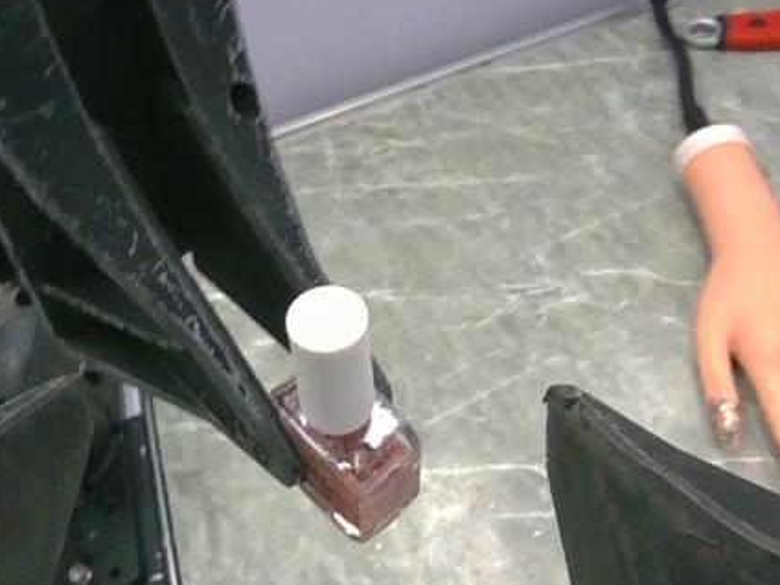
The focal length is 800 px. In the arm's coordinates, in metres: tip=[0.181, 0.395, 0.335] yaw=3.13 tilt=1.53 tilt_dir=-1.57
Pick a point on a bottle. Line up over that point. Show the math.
Bottle: at (354, 435)
Where the gripper would land: (349, 474)
Error right in the image ~ 0.003 m
Error up in the image ~ 0.006 m
Image right, in the arm's axes = (cos(yaw), sin(yaw)) = (cos(3.13), sin(3.13)) = (-1.000, 0.012)
Image up, in the arm's axes = (-sin(yaw), cos(yaw)) = (-0.012, -1.000)
Move = error right * image right + error up * image up = 0.003 * (-1.000, 0.012) + 0.006 * (-0.012, -1.000) = (-0.003, -0.006) m
New position = tip + move = (0.181, 0.395) + (-0.003, -0.006) = (0.178, 0.389) m
Length of the move = sqrt((-0.003)**2 + (-0.006)**2) = 0.007 m
Lined up before moving (within 0.02 m)? 0.007 < 0.02, so yes
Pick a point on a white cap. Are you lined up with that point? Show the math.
White cap: at (326, 315)
Where the gripper would land: (349, 474)
Error right in the image ~ 0.004 m
Error up in the image ~ 0.014 m
Image right, in the arm's axes = (cos(yaw), sin(yaw)) = (cos(3.13), sin(3.13)) = (-1.000, 0.012)
Image up, in the arm's axes = (-sin(yaw), cos(yaw)) = (-0.012, -1.000)
Move = error right * image right + error up * image up = 0.004 * (-1.000, 0.012) + 0.014 * (-0.012, -1.000) = (-0.004, -0.014) m
New position = tip + move = (0.181, 0.395) + (-0.004, -0.014) = (0.177, 0.381) m
Length of the move = sqrt((-0.004)**2 + (-0.014)**2) = 0.015 m
Lined up (within 0.02 m)? 0.015 < 0.02, so yes
